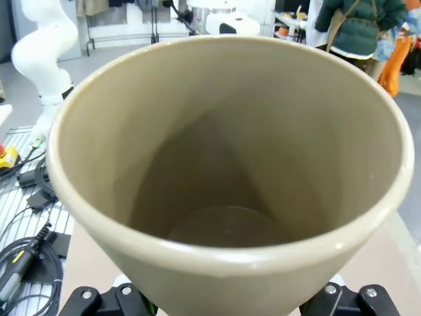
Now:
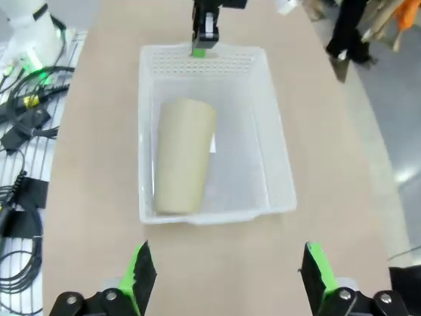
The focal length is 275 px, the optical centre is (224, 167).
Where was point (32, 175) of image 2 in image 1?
[56, 230]
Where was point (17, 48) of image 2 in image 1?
[45, 124]
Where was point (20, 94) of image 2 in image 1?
[47, 164]
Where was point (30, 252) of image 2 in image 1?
[48, 297]
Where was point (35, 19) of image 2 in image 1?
[64, 98]
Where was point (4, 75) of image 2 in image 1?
[33, 147]
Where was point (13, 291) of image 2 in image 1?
out of view
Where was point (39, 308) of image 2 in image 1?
out of view
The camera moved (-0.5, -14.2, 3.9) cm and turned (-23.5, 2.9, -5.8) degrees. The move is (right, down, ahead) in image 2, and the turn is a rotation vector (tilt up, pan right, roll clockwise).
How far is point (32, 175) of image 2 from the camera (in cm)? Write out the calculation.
Same point in image 1: (56, 230)
Lens distortion: too large to triangulate
Depth ≈ 51.7 cm
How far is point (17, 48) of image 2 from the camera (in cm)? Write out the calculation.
Same point in image 1: (45, 124)
Lens distortion: too large to triangulate
Depth ≈ 52.7 cm
